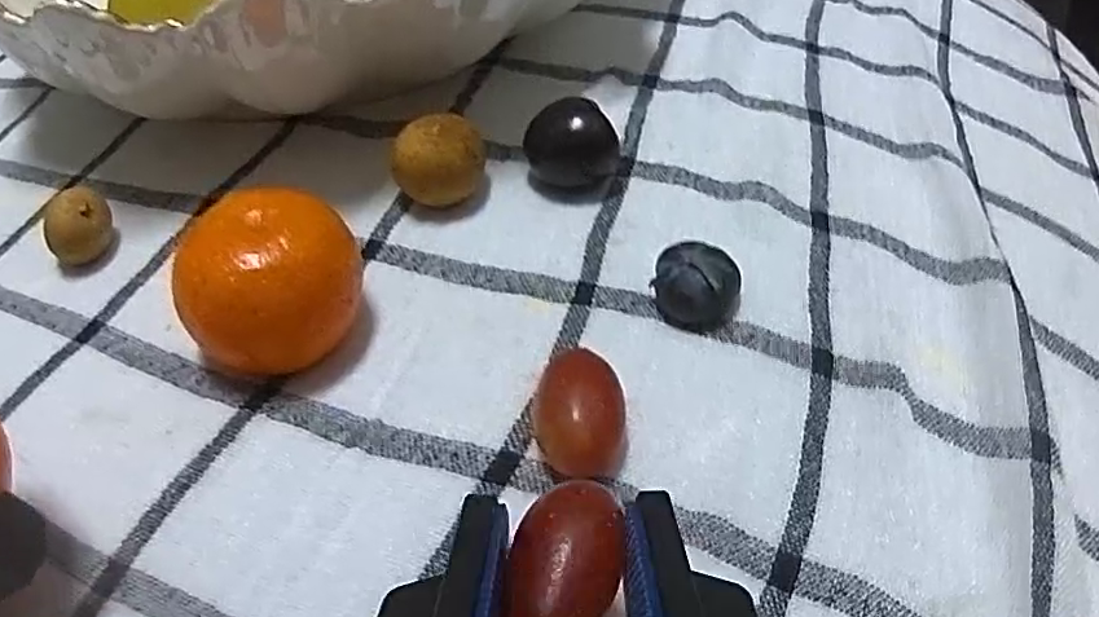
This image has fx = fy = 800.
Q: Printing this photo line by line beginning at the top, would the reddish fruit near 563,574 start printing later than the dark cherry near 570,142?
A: Yes.
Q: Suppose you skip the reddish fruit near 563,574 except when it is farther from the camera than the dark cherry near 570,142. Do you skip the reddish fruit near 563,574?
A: Yes.
